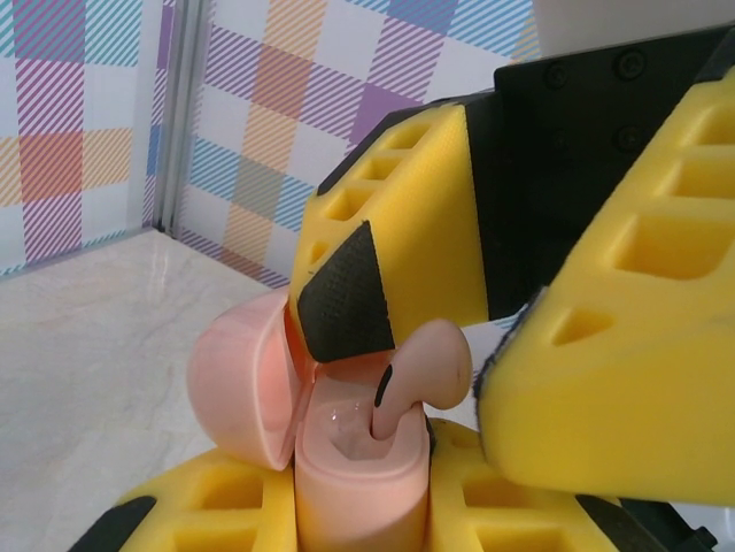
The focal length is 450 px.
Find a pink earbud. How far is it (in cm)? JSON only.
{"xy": [430, 370], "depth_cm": 7.3}
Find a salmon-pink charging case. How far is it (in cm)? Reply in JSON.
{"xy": [269, 407], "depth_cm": 6.3}
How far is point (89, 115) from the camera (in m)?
0.615
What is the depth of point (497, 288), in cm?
12.5
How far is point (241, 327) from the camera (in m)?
0.068
